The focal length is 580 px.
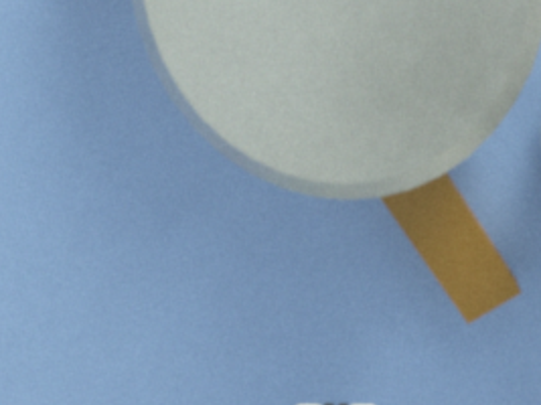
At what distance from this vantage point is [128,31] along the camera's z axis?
0.762ft

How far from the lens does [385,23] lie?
0.338ft

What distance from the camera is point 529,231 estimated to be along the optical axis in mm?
208

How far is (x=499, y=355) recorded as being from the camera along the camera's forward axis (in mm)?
223

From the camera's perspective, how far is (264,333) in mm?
247

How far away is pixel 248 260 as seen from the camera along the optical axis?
0.792 feet

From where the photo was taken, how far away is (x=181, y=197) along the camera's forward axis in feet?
0.794

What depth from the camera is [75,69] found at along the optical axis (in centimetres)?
24.1
